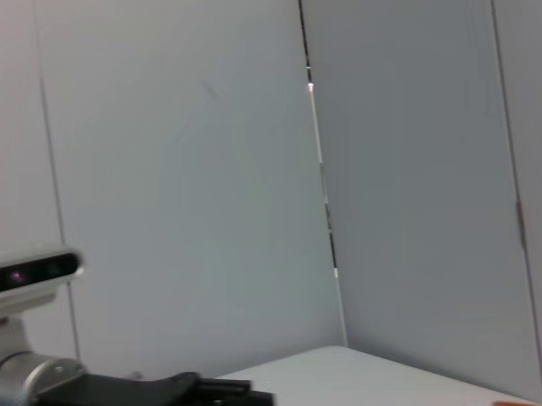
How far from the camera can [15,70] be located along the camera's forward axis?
0.82m

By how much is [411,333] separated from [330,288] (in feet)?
0.64

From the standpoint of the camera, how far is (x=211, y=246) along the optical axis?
935mm

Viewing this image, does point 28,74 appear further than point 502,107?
Yes

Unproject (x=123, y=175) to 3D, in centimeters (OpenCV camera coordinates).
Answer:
(-21.4, -4.1, 87.8)

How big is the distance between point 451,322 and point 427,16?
0.38m

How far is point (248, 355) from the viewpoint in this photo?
0.96 meters

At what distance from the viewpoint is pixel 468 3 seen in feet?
2.17

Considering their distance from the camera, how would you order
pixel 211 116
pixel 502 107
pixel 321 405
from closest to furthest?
pixel 502 107 → pixel 321 405 → pixel 211 116

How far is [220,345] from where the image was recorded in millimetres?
941

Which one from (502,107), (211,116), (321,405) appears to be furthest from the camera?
(211,116)

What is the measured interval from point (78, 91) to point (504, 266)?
602mm

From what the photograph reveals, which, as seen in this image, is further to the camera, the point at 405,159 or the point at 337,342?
the point at 337,342

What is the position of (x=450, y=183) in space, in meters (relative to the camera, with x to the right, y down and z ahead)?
(0.217, -0.024, 0.732)

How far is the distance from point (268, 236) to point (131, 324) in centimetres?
24.9

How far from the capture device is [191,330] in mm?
920

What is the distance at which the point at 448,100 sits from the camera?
0.71m

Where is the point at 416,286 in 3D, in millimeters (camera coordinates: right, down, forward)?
(198, 114, 826)

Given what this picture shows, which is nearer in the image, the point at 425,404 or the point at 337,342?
the point at 425,404

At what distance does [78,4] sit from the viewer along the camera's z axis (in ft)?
2.79

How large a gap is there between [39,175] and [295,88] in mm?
423

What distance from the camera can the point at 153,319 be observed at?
896 millimetres

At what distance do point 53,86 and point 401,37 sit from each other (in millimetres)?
474
